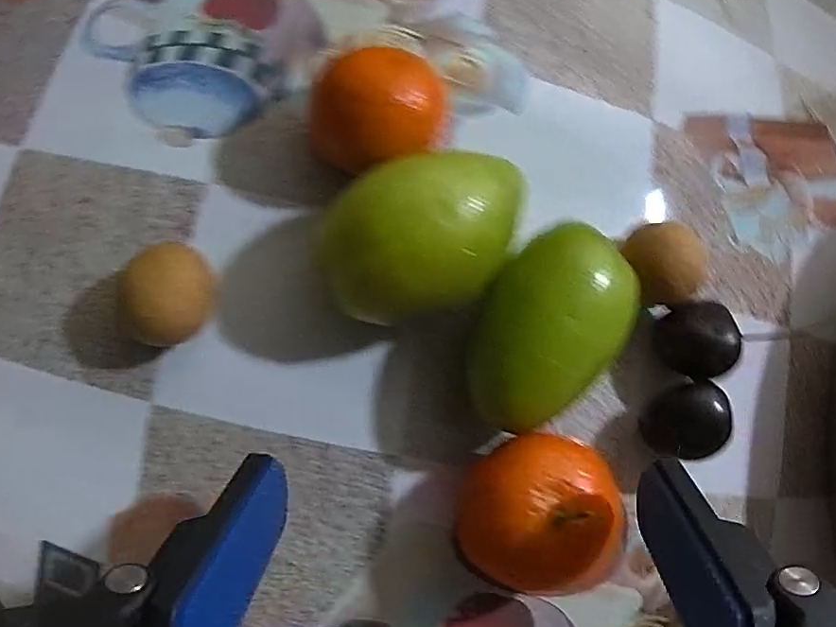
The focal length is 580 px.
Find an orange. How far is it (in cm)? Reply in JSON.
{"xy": [377, 102], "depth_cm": 13.3}
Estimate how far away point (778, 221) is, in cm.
19.5
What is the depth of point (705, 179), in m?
0.19
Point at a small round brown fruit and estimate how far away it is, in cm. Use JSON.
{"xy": [666, 252], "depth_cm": 15.5}
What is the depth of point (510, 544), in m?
0.12
